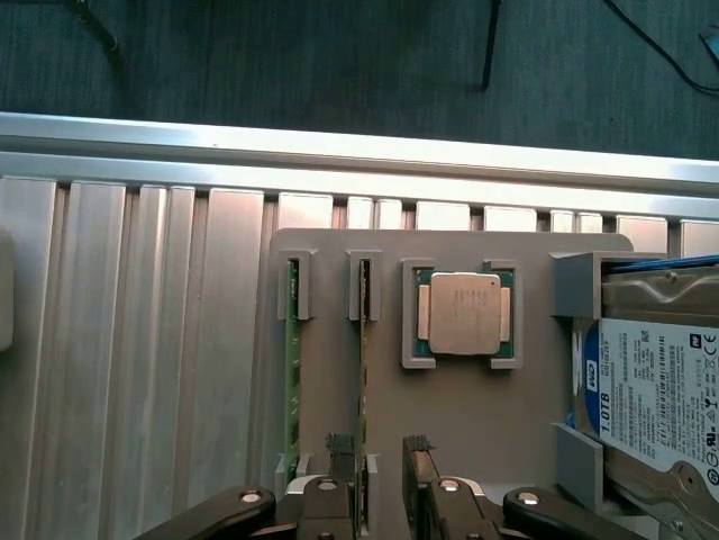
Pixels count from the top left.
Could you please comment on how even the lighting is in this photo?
The lighting is uneven, with bright reflections on the metal surface and a darker floor at the top.
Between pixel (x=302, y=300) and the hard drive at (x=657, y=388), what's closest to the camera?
The hard drive at (x=657, y=388)
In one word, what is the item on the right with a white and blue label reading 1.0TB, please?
Drive
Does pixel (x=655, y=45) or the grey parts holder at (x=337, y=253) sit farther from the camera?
Pixel (x=655, y=45)
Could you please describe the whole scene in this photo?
A gray holder with computer parts, including two upright green circuit boards, a processor and a hard drive, sits on a ribbed metal surface. The black fingers of a gripper reach in from the bottom edge. A dark floor is visible beyond the metal surface.
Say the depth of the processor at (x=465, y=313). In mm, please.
233 millimetres
